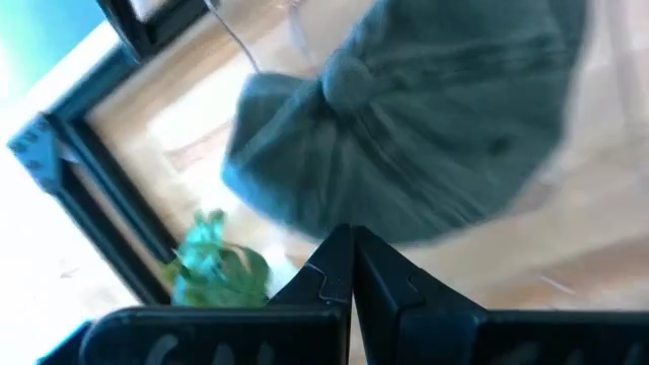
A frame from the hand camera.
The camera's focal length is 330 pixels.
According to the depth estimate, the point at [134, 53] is 25.3 cm from the camera.
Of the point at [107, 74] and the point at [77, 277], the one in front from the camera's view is the point at [107, 74].
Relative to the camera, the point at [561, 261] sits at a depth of 27.6 cm.
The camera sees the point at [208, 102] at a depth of 28.8 cm.
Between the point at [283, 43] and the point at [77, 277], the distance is 36.5 cm.
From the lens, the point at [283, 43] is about 26.0 cm away.
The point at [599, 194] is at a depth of 25.3 cm.
